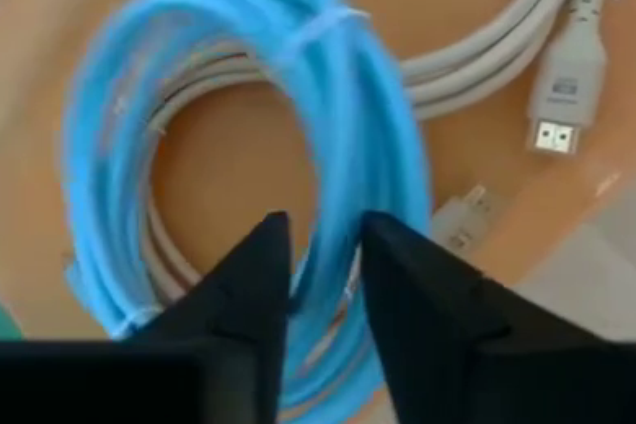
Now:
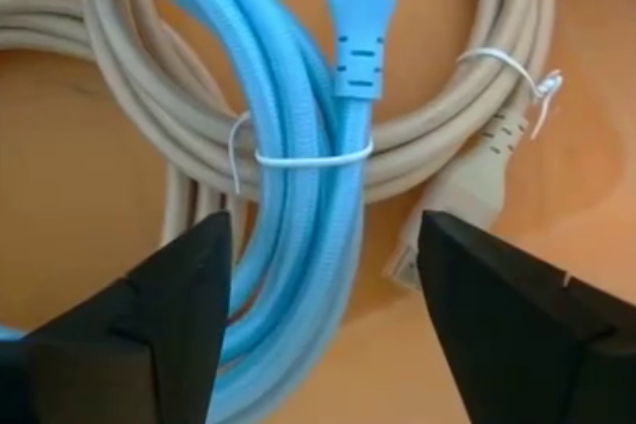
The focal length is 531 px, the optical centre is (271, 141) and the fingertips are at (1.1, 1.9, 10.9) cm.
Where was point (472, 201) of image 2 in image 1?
[579, 64]
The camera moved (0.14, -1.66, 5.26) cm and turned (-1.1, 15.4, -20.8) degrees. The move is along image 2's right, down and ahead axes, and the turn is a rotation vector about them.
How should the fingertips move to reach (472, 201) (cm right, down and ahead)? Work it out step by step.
In image 1: (579, 64)
Lens distortion: small
Without the rotation = (579, 64) rotated by (1.1, -15.4, 20.8) degrees = (421, 141)
Parallax in y = 141 - 201 = -60 px
Pixels from centre = 141 - 141 = 0 px
Depth = (focal length × move down - pixels from centre × move ahead) / parallax = (531 × (-1.66) - 0 × 5.26) / (-60) = (-881.46 - 0) / (-60) = -881.46 / (-60) = 14.7 cm
Right of the camera = (x - centre x) × depth / focal length = (472 - 271) × 14.7 / 531 = 5.6 cm
Down from the camera = (y - centre y) × depth / focal length = (201 - 141) × 14.7 / 531 = 1.7 cm
From the fingertips = (right, down, depth) - fingertips = (5.6, 1.7, 14.7) - (1.1, 1.9, 10.9) = (4.5, -0.2, 3.8) cm
Would the fingertips close on that exact spot? no
